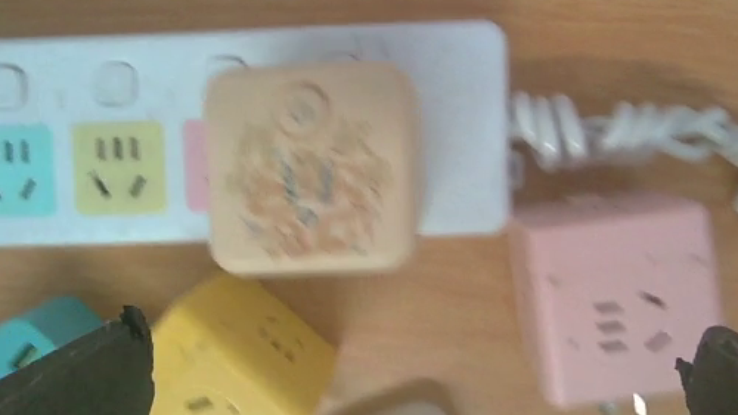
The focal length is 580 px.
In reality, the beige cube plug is 56 mm wide.
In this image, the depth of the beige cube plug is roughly 153 mm.
